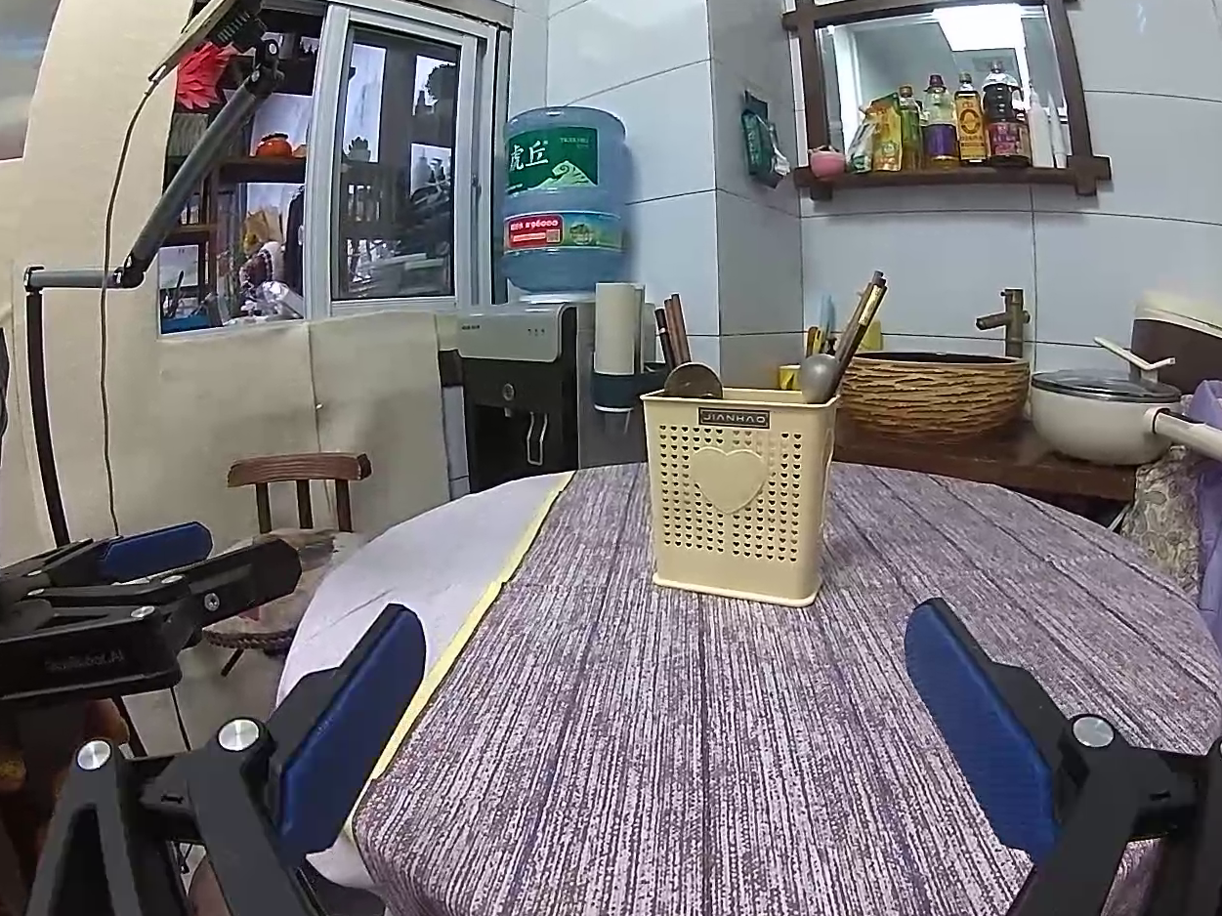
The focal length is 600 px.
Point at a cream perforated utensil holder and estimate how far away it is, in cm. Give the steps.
Pixel: (739, 467)
Edges: (650, 484), (825, 501)
Span in the image = √((825 − 650)² + (501 − 484)²) = 176 px
Real span ≈ 13.4 cm
Distance from the camera = focal length × real span / span in the image = 600 × 13.4 / 176 = 45.7 cm
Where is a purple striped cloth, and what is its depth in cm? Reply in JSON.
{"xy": [696, 819], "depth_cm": 22.8}
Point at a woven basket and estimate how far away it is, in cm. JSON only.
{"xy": [897, 392], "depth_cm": 95.8}
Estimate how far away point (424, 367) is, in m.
1.20
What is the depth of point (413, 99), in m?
1.15
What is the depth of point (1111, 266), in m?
1.00
